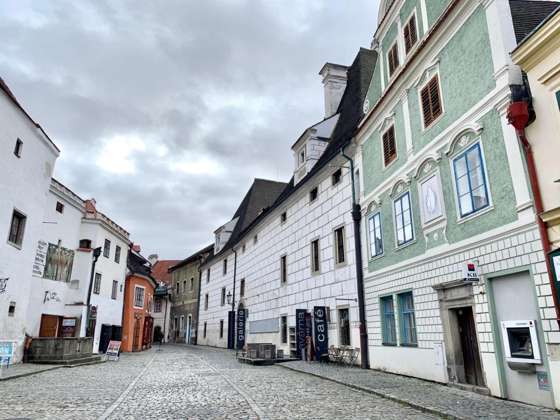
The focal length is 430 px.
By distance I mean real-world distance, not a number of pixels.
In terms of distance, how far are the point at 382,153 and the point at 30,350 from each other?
16.6m

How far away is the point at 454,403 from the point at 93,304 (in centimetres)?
2189

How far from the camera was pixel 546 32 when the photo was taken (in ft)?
26.8

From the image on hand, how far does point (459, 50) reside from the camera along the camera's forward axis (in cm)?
1102

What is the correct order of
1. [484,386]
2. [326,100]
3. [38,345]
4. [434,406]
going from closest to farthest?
[434,406]
[484,386]
[38,345]
[326,100]

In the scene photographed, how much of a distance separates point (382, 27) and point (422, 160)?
6.50 metres

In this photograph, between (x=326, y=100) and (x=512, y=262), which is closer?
(x=512, y=262)

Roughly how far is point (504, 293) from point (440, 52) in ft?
22.0

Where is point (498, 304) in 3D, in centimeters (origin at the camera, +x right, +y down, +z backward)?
(472, 205, -936)

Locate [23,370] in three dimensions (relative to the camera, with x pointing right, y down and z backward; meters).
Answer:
(-8.71, 5.45, -14.66)

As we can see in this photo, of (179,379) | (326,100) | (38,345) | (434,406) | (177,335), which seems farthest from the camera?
(177,335)

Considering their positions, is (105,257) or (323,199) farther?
(105,257)

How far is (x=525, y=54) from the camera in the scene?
28.4ft

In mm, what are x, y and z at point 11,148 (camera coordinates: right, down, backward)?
(-10444, -2409, -16844)

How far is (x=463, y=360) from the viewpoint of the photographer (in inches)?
420

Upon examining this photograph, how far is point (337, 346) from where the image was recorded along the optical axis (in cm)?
1805

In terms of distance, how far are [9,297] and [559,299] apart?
59.3 feet

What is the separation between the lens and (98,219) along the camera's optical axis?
25.7 metres

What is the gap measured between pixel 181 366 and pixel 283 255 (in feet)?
30.2

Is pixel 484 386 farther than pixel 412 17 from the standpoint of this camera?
No

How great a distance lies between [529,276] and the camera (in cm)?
854

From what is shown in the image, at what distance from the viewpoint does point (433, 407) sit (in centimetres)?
799

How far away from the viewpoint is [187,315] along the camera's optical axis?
162ft
